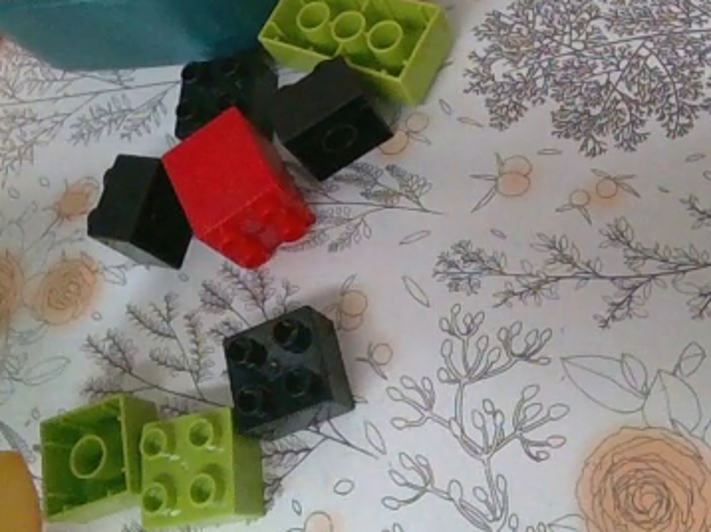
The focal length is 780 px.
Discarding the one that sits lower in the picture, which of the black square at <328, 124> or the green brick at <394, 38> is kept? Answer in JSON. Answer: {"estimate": "the green brick"}
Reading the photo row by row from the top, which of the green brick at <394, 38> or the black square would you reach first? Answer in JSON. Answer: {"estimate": "the green brick"}
